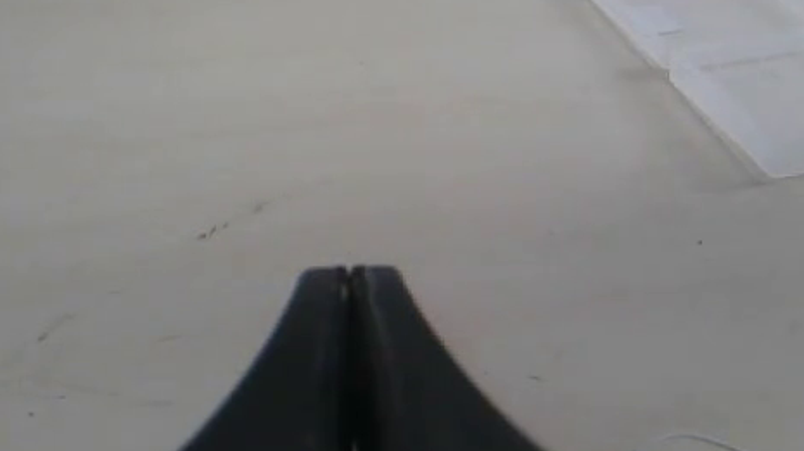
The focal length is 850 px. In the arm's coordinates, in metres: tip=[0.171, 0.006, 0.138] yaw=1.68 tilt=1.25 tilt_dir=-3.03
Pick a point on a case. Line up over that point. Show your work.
Case: pixel (758, 57)
Where the gripper would land: below the image
Offset right in the image ≈ 0.228 m
Offset up in the image ≈ 0.310 m
Image right, in the arm's axes = (cos(yaw), sin(yaw)) = (cos(1.68), sin(1.68)) = (-0.109, 0.994)
Image up, in the arm's axes = (-sin(yaw), cos(yaw)) = (-0.994, -0.109)
Move = offset right × image right + offset up × image up = 0.228 × (-0.109, 0.994) + 0.310 × (-0.994, -0.109) = (-0.333, 0.193) m
Goal = tip + move = (0.171, 0.006) + (-0.333, 0.193) = (-0.162, 0.199) m
Length of the move = √((-0.333)² + 0.193²) = 0.385 m
Lined up to begin with (within 0.02 m)? 0.385 ≥ 0.02, so no
